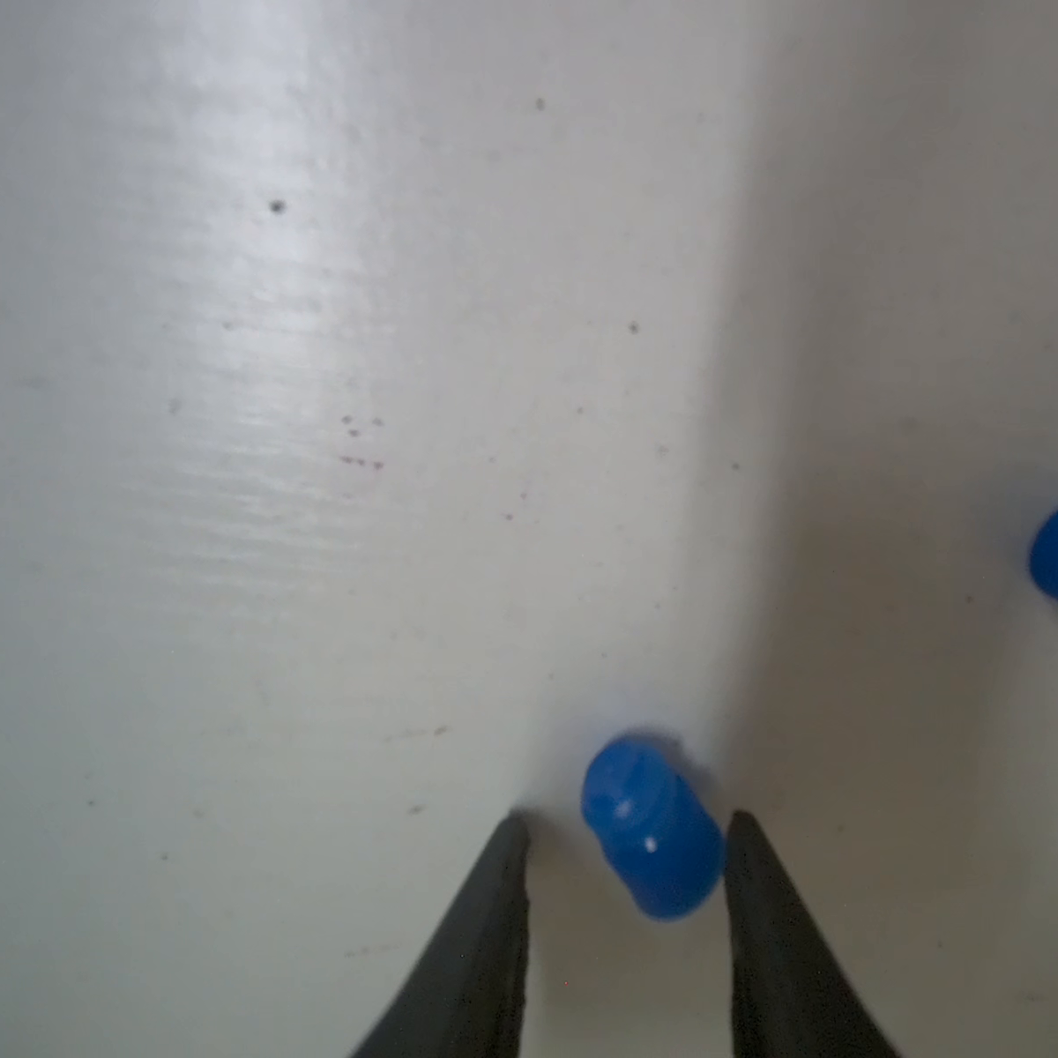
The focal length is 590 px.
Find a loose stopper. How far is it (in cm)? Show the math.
Position in the image: (653, 834)
Edges: (605, 856), (697, 797)
Apparent size = √((697 - 605)² + (856 - 797)²) = 109 px
Actual size ≈ 1.4 cm
Distance from the camera = focal length × actual size / apparent size = 590 × 1.4 / 109 = 7.6 cm
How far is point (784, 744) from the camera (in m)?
0.10
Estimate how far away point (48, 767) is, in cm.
8.5
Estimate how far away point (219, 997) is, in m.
0.11
